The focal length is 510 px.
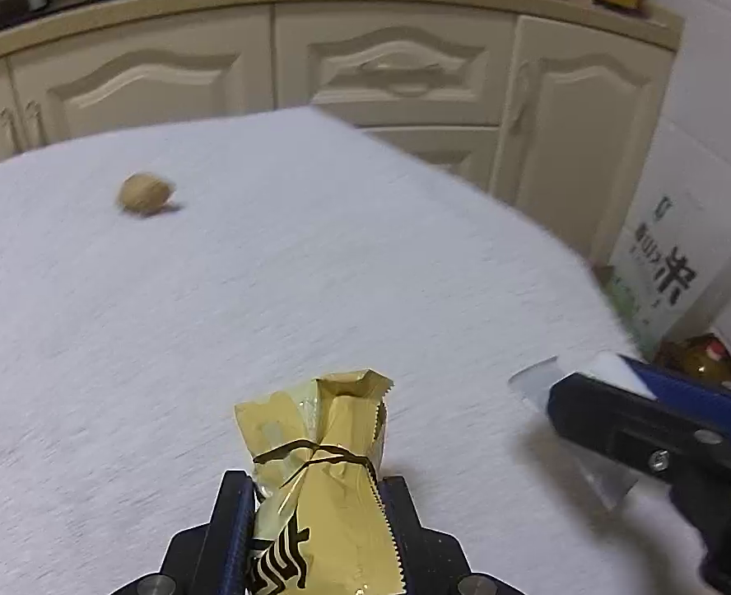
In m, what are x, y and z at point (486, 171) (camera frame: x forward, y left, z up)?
(0.930, -0.230, 0.239)

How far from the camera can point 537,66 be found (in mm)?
802

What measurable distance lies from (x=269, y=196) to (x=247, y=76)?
1.656ft

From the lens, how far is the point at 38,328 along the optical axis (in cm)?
20.7

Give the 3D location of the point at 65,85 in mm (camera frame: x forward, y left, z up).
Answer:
(612, 422, 326)

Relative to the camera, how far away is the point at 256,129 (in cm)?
35.6

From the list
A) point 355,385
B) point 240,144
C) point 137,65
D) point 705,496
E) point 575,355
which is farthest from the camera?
point 137,65

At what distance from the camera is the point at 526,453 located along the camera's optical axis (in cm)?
17.0

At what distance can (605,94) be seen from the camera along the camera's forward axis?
0.87 metres

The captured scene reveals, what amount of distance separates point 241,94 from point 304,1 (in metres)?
0.17

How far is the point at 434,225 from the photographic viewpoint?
0.890 ft

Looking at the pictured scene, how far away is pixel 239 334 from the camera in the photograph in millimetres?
210

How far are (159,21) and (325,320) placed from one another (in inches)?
24.12

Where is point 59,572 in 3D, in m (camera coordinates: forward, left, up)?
(0.121, 0.094, -0.083)

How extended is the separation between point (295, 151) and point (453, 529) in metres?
0.26

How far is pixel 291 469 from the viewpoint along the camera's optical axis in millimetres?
114

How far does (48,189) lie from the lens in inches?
12.06

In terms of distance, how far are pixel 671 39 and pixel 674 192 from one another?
0.32 metres

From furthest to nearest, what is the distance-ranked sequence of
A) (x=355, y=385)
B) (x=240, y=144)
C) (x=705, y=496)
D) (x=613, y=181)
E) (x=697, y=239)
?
(x=613, y=181)
(x=697, y=239)
(x=240, y=144)
(x=355, y=385)
(x=705, y=496)

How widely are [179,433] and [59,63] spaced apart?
67.8 centimetres

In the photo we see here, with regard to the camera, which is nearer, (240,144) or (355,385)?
(355,385)

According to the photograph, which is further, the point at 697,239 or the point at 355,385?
the point at 697,239

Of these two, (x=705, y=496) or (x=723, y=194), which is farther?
(x=723, y=194)
